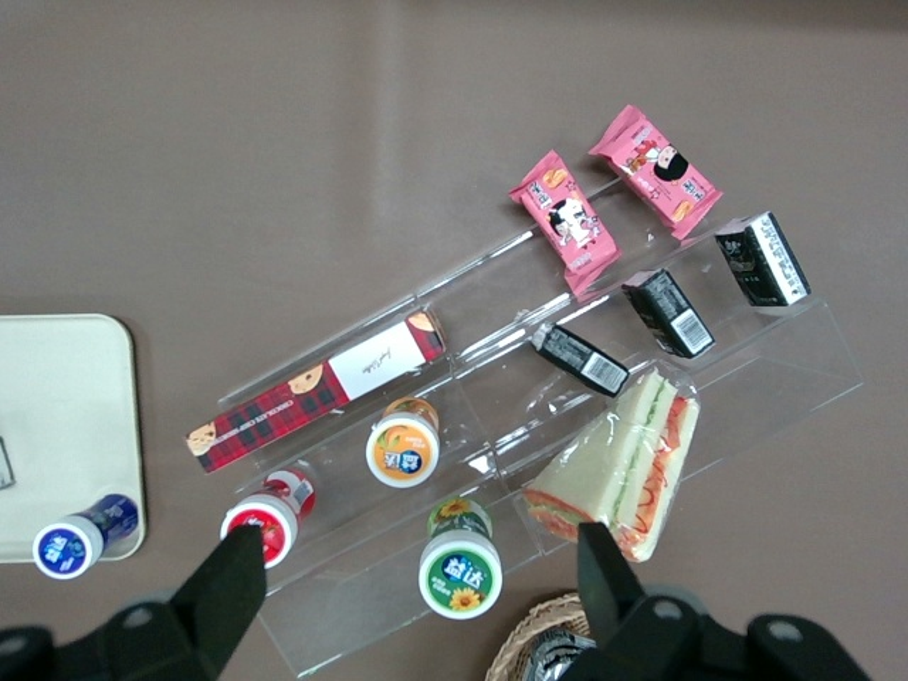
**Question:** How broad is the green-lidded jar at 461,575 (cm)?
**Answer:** 5.2 centimeters

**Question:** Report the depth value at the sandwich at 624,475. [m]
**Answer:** 0.352 meters

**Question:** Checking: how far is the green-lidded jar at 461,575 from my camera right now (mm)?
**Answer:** 355 millimeters

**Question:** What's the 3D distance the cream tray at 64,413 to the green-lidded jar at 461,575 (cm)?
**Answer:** 48.6 centimeters

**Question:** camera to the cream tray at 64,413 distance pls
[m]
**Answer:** 0.579 meters

